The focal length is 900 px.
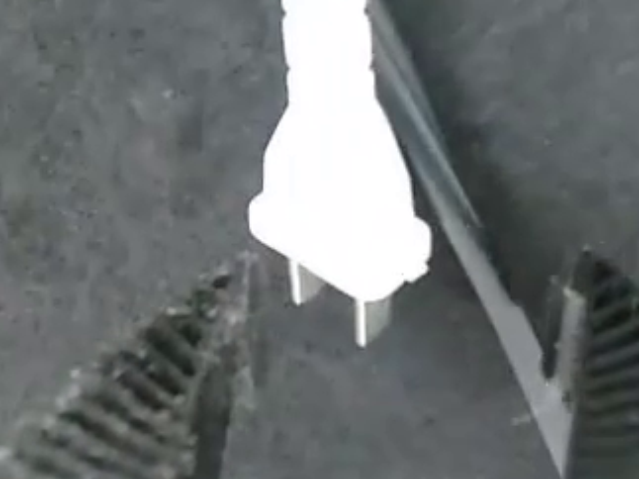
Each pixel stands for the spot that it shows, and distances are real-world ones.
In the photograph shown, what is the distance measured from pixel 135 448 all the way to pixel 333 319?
2.14 inches

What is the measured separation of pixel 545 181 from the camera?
0.416ft

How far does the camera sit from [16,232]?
5.60 inches

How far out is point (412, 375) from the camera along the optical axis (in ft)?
0.494

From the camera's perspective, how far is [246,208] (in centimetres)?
13.5

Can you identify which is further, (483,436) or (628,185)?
(483,436)

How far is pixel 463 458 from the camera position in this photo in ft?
0.527

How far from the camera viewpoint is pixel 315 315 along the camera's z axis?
14.6 cm

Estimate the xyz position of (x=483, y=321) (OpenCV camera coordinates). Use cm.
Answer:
(2.6, 1.3, 14.3)

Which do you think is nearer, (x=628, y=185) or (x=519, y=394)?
(x=628, y=185)

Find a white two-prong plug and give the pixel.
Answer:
[337,181]

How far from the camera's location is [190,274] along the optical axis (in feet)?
0.471

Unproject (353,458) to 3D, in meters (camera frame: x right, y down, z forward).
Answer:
(0.006, 0.039, 0.164)

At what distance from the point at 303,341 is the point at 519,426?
1.56 inches

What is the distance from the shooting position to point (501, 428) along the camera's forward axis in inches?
6.11

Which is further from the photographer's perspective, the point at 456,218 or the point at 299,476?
the point at 299,476

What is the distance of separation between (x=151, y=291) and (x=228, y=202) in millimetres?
23

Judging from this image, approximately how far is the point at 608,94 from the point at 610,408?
0.043 meters
